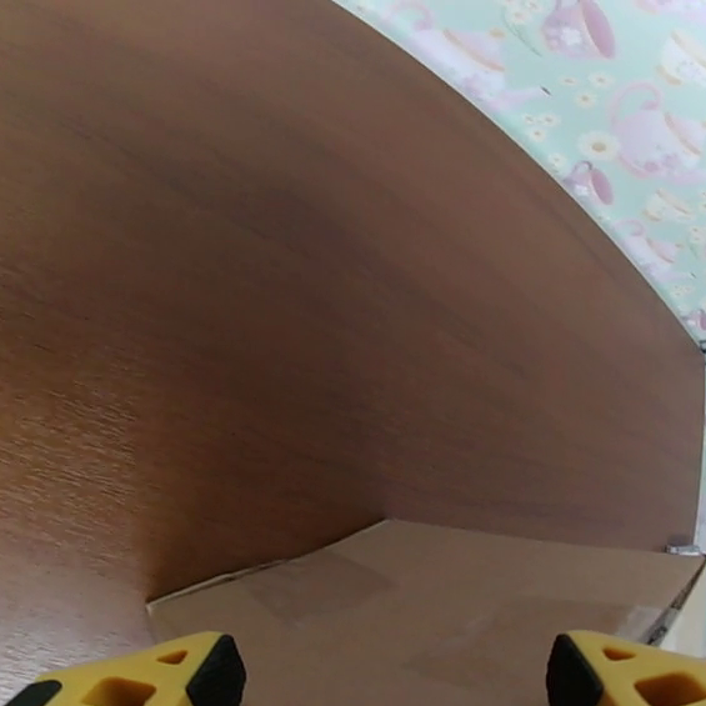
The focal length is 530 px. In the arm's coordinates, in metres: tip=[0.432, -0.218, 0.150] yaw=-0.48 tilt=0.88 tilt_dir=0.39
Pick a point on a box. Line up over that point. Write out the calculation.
Box: at (395, 642)
Where the gripper would land: (191, 551)
Offset right in the picture ≈ 0.026 m
Offset up in the picture ≈ -0.013 m
Picture right, in the arm's axes = (cos(yaw), sin(yaw)) = (cos(-0.48), sin(-0.48)) = (0.887, -0.462)
Picture up, in the arm's axes = (-sin(yaw), cos(yaw)) = (0.462, 0.887)
Move = offset right × picture right + offset up × picture up = 0.026 × (0.887, -0.462) + (-0.013) × (0.462, 0.887) = (0.017, -0.024) m
New position = tip + move = (0.432, -0.218) + (0.017, -0.024) = (0.449, -0.242) m
Length of the move = √(0.017² + (-0.024)²) = 0.029 m
Lined up before moving (within 0.02 m)? 0.029 ≥ 0.02, so no
